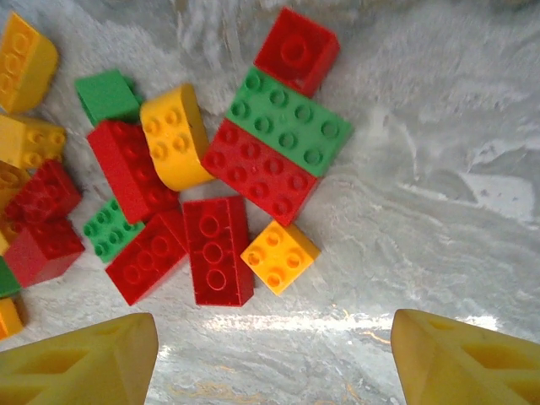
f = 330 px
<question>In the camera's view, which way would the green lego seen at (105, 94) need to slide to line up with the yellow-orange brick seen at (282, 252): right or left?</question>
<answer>Right.</answer>
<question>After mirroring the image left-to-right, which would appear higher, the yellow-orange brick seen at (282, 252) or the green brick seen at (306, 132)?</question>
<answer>The green brick.</answer>
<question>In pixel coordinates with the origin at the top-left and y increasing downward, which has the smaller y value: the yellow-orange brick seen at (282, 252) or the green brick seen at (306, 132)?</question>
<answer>The green brick.</answer>
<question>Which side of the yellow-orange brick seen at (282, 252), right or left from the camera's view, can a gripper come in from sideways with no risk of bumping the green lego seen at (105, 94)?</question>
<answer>Right.</answer>
